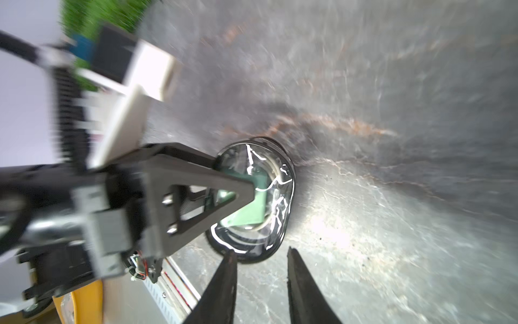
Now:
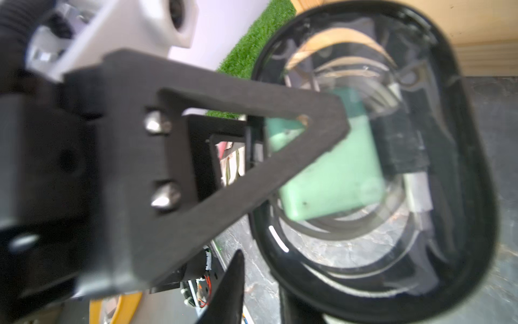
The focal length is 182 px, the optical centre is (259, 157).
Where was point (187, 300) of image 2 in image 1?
[133, 276]
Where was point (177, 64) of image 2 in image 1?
moved
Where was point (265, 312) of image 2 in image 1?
[191, 265]
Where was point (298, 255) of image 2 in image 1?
moved
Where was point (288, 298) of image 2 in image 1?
moved
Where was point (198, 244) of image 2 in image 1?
moved
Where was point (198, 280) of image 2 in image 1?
[133, 256]
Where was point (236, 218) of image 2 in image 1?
moved
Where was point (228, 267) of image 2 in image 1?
moved
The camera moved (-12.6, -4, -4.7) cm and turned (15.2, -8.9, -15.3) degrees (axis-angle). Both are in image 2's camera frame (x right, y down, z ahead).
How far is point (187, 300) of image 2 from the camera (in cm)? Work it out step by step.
Match in image 1: (133, 276)
Lens distortion: small, but non-square pixels can throw off triangulation
Estimated depth ~ 44.0 cm
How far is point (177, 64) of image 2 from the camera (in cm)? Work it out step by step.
Match in image 1: it moved, so can't triangulate
Estimated depth ~ 5.3 cm
